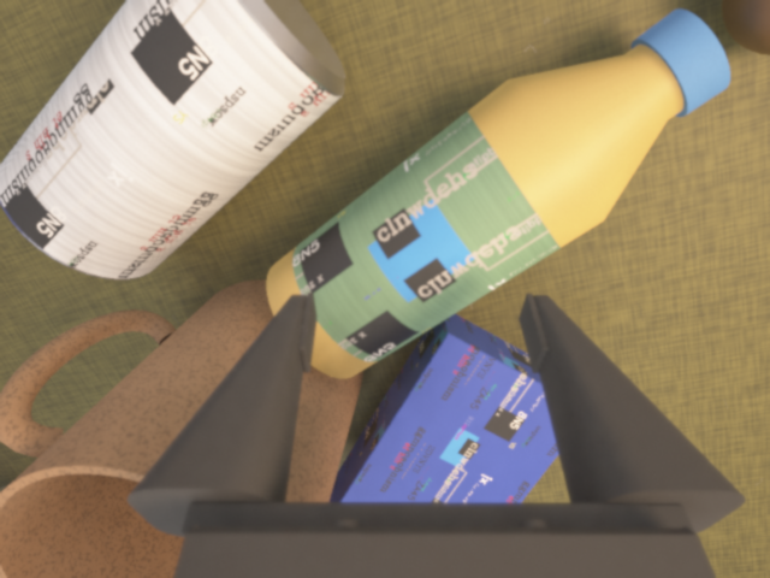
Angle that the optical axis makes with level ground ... 65°
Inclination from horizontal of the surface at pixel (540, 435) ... 10°
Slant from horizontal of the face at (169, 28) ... 16°
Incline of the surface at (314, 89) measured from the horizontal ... 59°
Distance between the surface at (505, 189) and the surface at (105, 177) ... 13.0 centimeters
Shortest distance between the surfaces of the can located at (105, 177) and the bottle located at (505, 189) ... 3.1 centimeters
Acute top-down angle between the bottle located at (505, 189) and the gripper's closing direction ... 39°
